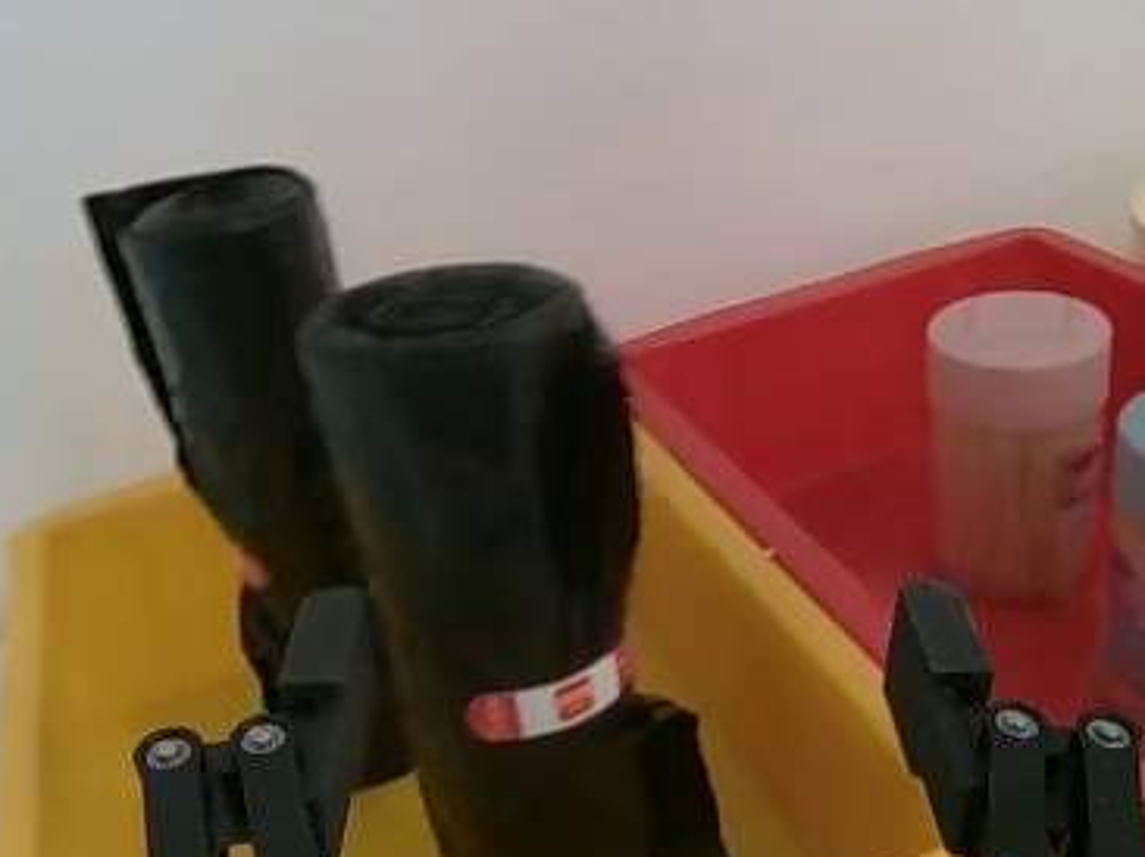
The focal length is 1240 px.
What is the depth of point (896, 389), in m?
0.462
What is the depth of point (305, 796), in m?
0.145
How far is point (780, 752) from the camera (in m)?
0.307
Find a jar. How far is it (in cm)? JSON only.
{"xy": [1018, 373], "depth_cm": 34.6}
